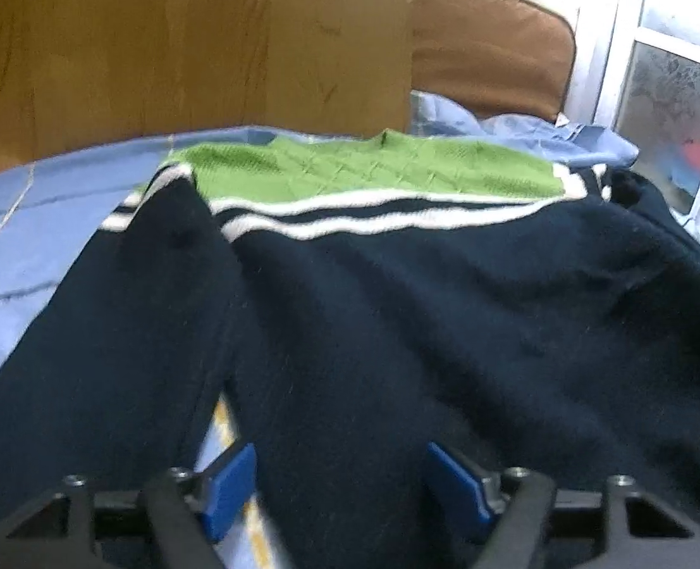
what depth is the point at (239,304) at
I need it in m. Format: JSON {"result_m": 0.221}
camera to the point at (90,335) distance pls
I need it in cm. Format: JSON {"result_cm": 20.1}
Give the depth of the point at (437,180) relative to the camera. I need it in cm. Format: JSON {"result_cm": 40.8}
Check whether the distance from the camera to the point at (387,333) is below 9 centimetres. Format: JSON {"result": false}
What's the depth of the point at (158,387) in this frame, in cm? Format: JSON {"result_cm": 17.6}
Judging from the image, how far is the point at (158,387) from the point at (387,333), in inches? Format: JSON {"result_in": 4.1}
